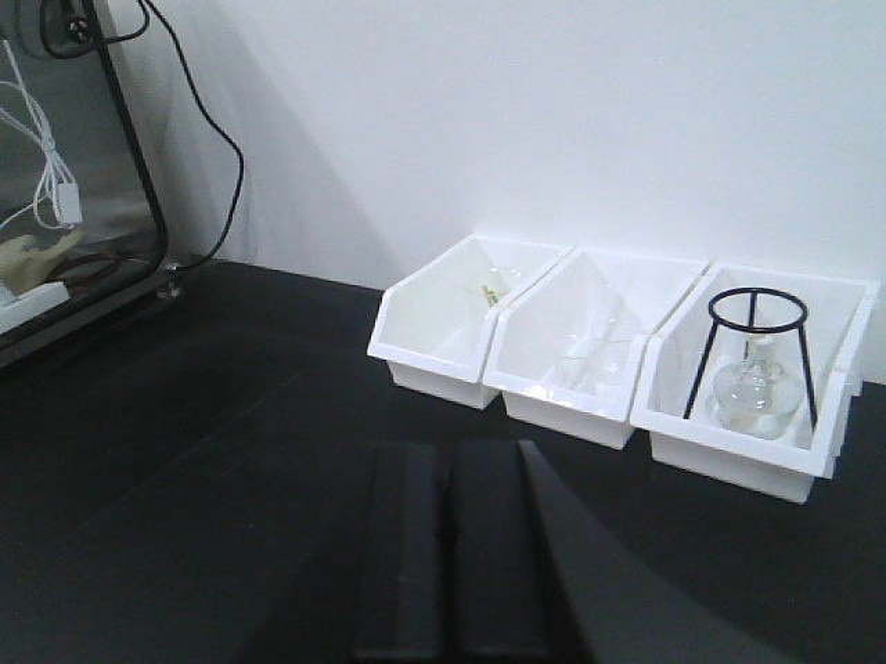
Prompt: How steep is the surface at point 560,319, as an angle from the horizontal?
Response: Around 87°

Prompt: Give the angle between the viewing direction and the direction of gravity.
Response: Around 62°

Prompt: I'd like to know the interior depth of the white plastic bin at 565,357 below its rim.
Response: Around 10.4 centimetres

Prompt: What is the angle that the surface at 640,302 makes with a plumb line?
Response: Around 5°

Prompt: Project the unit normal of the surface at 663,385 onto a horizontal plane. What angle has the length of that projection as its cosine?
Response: Around 7°

